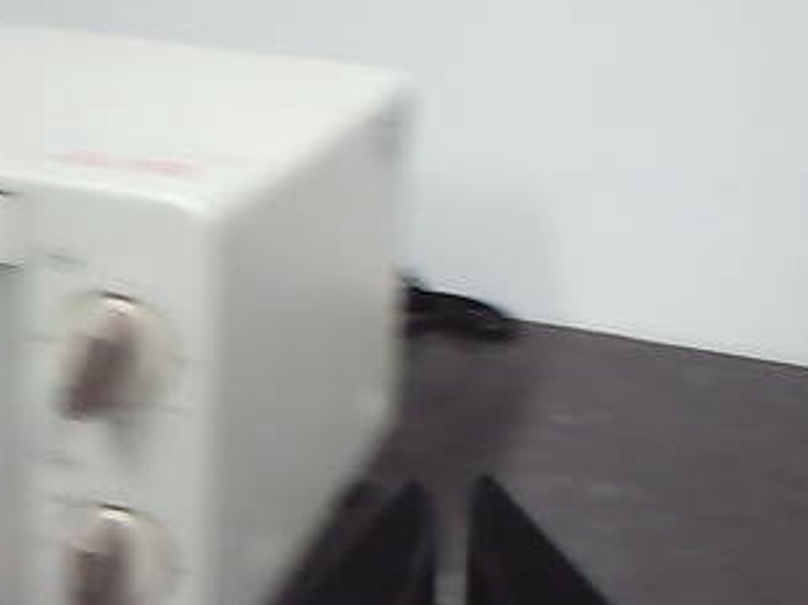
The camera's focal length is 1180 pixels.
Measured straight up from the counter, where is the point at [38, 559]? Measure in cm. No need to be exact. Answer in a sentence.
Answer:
Measured up from the counter, the point at [38, 559] is at 7 centimeters.
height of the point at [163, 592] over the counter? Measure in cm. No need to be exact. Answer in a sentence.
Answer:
Relative to the counter, the height of the point at [163, 592] is 7 centimeters.
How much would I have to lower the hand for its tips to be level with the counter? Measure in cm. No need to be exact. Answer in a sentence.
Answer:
The tool tip's height over the counter is 25 centimeters.
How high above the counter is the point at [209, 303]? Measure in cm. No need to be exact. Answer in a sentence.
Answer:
Measured up from the counter, the point at [209, 303] is at 17 centimeters.
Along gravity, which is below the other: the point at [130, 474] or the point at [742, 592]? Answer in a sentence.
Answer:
The one that's lower is the point at [742, 592].
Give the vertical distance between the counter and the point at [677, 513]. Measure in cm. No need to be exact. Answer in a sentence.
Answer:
Relative to the counter, the height of the point at [677, 513] is 0 centimeters.
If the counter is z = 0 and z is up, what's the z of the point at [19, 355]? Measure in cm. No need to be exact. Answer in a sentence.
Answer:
The point at [19, 355] is 14 centimeters above the counter.
